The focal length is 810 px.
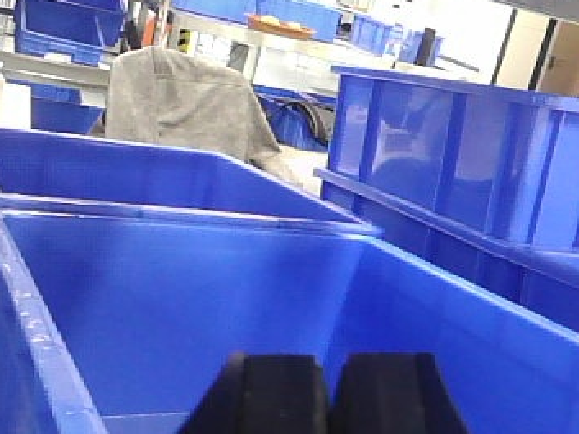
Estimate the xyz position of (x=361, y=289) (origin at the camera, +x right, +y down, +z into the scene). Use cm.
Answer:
(6.0, 6.0, 68.0)

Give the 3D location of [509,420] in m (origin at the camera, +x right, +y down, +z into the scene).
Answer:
(0.135, 0.125, 0.504)

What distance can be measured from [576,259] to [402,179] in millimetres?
229

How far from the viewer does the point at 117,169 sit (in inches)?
38.54

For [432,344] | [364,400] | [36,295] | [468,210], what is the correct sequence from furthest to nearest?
[468,210]
[432,344]
[36,295]
[364,400]

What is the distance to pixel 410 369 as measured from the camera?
0.372 ft

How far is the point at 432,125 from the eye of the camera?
2.981 feet

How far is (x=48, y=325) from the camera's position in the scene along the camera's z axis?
0.36 m

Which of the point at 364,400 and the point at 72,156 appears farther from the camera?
the point at 72,156

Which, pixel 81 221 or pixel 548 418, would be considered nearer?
pixel 548 418

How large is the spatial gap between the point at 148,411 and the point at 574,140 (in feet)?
1.57

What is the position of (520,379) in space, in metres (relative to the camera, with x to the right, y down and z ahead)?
(0.142, 0.099, 0.499)

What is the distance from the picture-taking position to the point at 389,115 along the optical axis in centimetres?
98.6

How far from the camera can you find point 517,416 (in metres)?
0.50

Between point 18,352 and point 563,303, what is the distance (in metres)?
0.50

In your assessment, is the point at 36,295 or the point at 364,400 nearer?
the point at 364,400

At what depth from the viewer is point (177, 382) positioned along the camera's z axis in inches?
26.13

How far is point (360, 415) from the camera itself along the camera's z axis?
0.10 metres

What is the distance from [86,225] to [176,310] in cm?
10.1

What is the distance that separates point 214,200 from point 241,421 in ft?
2.93

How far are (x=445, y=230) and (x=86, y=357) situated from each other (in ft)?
1.31

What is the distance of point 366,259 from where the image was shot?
2.236ft

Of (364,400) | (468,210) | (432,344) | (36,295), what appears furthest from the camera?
(468,210)
